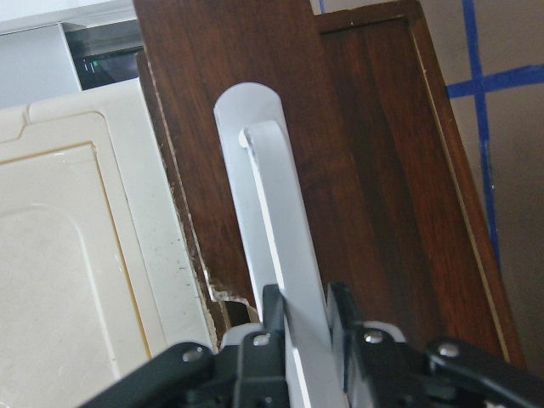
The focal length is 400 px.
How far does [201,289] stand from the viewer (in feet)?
0.82

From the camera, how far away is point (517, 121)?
23.4 cm

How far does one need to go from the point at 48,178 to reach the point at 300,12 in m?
0.18

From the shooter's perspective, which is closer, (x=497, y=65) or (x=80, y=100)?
(x=497, y=65)

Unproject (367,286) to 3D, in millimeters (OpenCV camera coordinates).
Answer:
(41, 39, 184)

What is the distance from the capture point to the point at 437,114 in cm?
28.3

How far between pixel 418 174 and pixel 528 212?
2.76 inches

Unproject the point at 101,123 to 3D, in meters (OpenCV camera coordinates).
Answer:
(-0.115, -0.051, 0.257)

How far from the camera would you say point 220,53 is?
178mm

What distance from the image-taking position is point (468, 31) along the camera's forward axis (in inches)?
9.83

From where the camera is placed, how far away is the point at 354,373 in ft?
0.36

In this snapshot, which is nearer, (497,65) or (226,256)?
(226,256)

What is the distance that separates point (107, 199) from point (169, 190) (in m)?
0.04

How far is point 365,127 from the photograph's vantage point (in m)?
0.28

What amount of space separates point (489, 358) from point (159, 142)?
22.1 cm

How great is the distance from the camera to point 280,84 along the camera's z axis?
18.1cm

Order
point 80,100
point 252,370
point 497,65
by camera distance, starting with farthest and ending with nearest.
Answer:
point 80,100
point 497,65
point 252,370

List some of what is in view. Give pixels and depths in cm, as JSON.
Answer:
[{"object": "white bar handle", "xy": [277, 212], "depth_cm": 14.3}, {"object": "drawer", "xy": [382, 171], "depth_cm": 27.5}]
